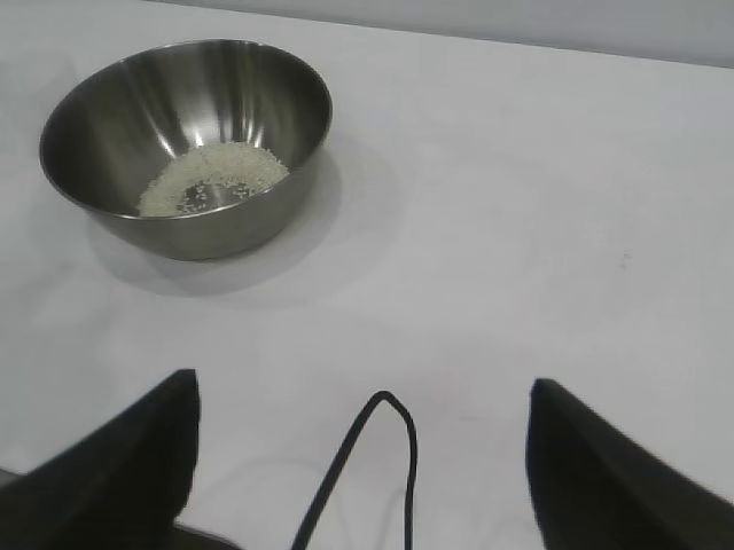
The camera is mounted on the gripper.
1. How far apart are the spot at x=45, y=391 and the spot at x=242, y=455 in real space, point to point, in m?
They're about 0.143 m apart.
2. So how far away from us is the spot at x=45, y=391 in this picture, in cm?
Maybe 39.1 cm.
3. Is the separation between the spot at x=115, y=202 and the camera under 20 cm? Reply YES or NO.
NO
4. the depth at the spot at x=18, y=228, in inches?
About 19.2 in from the camera.
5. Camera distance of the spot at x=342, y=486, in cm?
34.9 cm, roughly.
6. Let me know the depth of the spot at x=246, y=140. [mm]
It's about 537 mm away.
